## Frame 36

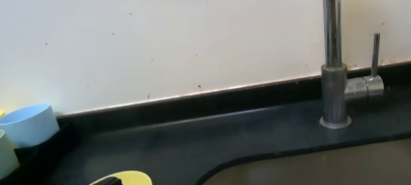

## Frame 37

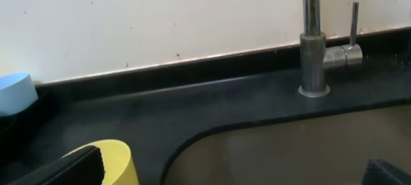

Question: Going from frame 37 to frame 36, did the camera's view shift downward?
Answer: No

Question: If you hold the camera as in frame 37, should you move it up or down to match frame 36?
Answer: Up

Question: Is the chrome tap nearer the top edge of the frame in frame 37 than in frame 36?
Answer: Yes

